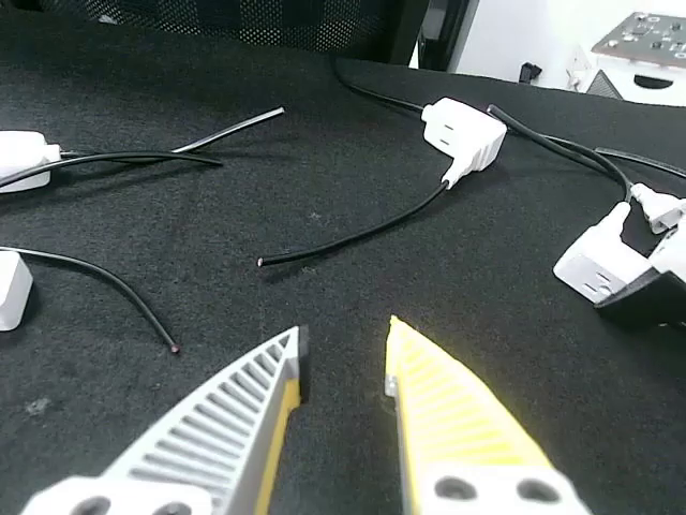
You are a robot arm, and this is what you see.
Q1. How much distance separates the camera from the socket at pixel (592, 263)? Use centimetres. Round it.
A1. 25 centimetres.

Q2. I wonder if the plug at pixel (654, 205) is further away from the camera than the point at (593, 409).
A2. Yes.

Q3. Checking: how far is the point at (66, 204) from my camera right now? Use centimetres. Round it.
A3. 25 centimetres.

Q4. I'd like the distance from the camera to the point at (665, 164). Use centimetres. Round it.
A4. 34 centimetres.

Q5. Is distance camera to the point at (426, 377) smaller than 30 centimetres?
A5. Yes.

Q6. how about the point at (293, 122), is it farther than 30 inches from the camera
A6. No.

